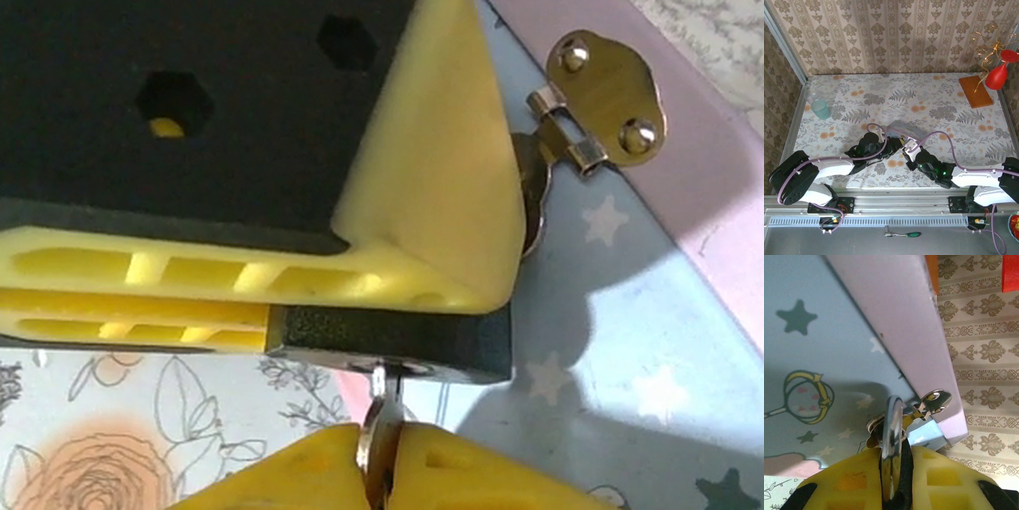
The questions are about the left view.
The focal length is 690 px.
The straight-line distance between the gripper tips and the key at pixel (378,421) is 0.013 m.
